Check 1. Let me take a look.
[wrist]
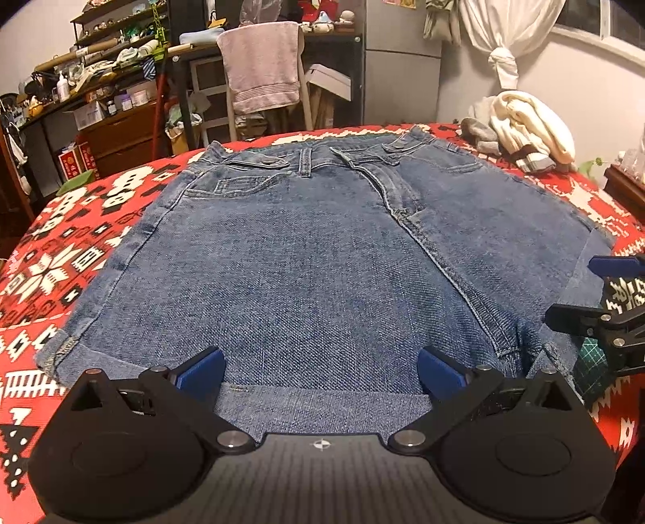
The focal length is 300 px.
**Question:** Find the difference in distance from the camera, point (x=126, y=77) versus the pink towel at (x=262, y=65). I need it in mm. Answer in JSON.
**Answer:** {"result_mm": 175}

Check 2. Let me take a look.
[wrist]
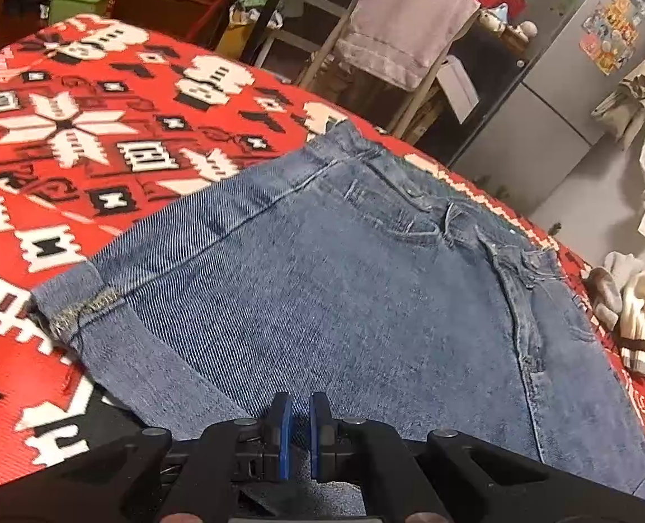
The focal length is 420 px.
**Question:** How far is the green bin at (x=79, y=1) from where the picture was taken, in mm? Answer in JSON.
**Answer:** {"result_mm": 1145}

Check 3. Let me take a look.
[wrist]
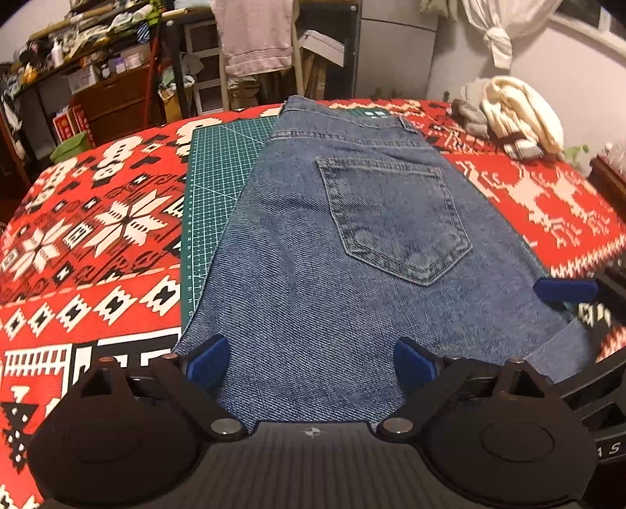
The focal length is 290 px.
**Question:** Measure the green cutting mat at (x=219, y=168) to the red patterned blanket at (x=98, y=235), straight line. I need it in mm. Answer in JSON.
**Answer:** {"result_mm": 146}

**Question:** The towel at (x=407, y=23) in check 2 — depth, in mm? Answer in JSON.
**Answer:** {"result_mm": 1035}

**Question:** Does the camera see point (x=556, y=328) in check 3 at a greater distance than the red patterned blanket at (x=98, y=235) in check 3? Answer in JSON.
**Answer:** {"result": false}

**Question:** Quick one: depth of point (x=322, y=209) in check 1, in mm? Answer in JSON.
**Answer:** {"result_mm": 248}

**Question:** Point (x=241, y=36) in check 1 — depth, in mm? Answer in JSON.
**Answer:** {"result_mm": 828}

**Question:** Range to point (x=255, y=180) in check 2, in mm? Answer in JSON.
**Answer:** {"result_mm": 271}

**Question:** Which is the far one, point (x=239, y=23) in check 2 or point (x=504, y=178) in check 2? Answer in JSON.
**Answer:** {"result": "point (x=504, y=178) in check 2"}

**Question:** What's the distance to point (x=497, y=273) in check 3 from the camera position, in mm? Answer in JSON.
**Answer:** {"result_mm": 188}

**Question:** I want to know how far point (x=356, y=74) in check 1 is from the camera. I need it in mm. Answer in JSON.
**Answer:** {"result_mm": 1383}

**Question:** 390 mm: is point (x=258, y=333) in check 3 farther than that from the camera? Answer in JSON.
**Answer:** {"result": false}

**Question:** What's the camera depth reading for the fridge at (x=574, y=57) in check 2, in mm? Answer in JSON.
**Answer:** {"result_mm": 1308}

